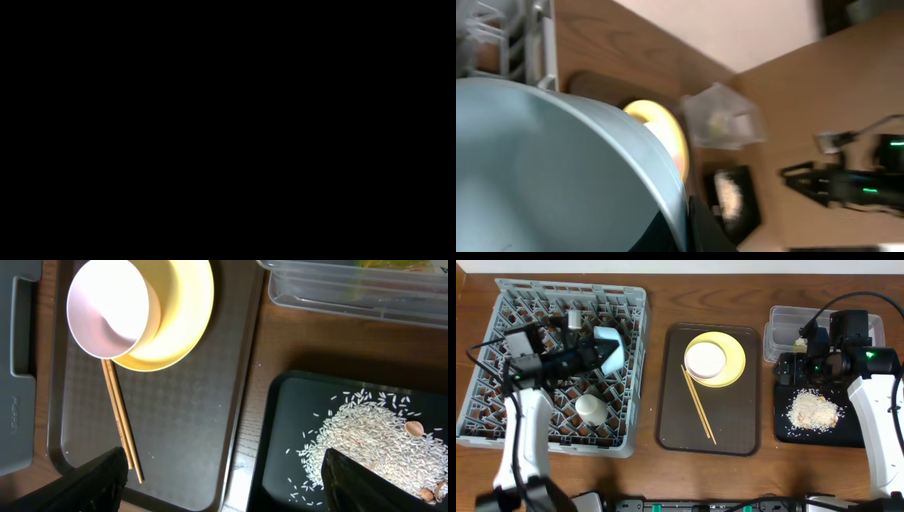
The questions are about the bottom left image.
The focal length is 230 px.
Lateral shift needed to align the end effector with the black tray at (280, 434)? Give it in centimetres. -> right: 6.9
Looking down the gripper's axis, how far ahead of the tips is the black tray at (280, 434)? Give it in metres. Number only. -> 0.148
